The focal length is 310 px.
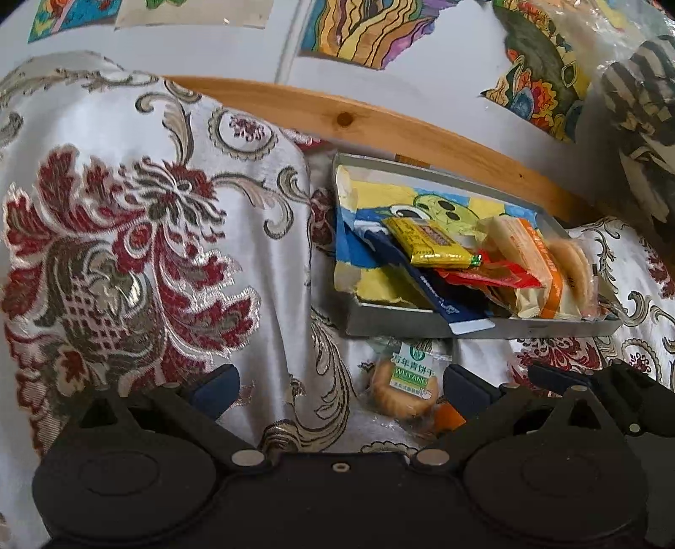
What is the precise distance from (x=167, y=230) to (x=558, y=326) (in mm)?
314

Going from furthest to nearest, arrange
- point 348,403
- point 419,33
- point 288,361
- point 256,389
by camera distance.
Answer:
point 419,33 → point 348,403 → point 288,361 → point 256,389

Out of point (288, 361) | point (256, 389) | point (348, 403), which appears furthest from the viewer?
point (348, 403)

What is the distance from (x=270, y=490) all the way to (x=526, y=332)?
258mm

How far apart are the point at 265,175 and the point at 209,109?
0.080 m

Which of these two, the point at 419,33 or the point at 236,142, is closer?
the point at 236,142

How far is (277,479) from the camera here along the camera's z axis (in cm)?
5.1

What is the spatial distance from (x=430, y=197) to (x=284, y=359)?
32.1 cm

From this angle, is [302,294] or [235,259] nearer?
[235,259]

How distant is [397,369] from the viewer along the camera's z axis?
0.204 metres

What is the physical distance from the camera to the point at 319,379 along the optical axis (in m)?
0.201

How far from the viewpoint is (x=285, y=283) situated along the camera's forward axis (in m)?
0.203

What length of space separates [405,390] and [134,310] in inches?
6.51

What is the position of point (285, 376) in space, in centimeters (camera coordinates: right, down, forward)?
(-3.0, 4.6, 16.4)

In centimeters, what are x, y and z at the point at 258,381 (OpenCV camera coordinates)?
(-4.2, 4.7, 15.3)

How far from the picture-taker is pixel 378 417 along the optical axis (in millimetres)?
196

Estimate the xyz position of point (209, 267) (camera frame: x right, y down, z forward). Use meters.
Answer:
(-0.070, -0.012, 0.158)

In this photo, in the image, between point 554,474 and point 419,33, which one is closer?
point 554,474

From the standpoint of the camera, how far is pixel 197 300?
5.91 inches

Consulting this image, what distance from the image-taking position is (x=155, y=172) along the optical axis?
0.518 ft

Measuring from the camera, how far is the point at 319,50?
34.6cm

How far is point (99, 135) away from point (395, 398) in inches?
10.02

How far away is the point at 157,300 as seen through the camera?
13.6 cm
